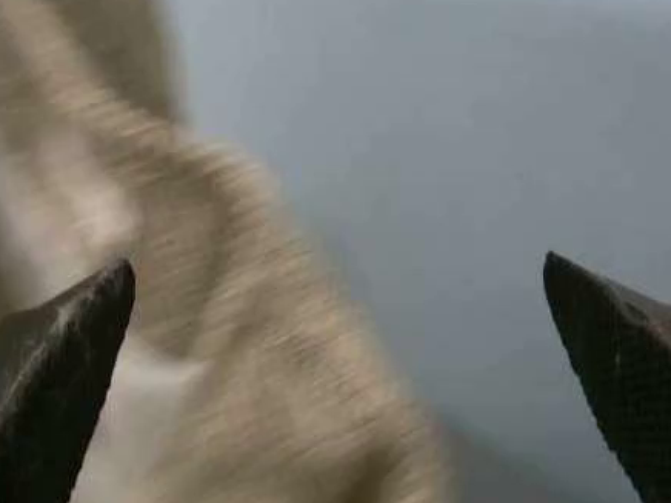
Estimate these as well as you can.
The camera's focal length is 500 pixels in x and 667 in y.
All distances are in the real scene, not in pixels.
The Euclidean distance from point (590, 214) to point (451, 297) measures six inches.
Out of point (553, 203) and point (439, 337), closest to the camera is point (553, 203).
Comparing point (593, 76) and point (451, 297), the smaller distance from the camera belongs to point (593, 76).
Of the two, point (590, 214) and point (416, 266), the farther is point (416, 266).
